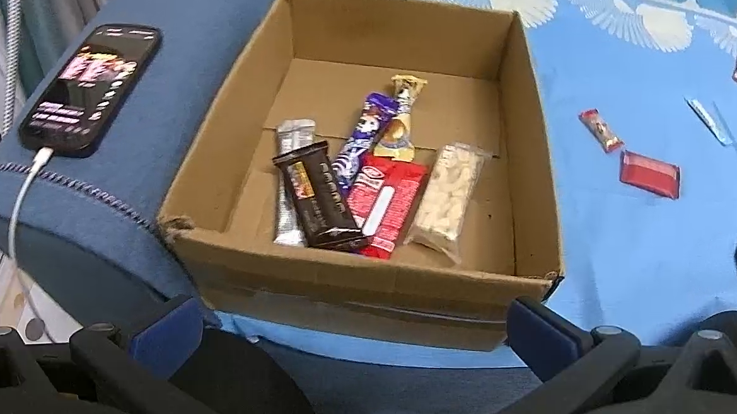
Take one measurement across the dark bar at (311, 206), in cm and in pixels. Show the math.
True size ≈ 4.5 cm
Edges: (295, 214), (341, 193)
Size in pixels = sqrt((341 - 295)^2 + (214 - 193)^2) = 51 px
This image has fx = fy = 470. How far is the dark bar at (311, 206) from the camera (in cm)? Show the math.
Depth = focal length * true size / size in pixels = 470 * 4.5 / 51 = 41.5 cm
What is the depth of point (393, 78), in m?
0.533
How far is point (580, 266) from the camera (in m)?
0.426
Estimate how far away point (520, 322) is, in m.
0.128
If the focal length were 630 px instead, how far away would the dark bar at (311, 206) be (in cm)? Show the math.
Depth = focal length * true size / size in pixels = 630 * 4.5 / 51 = 55.6 cm
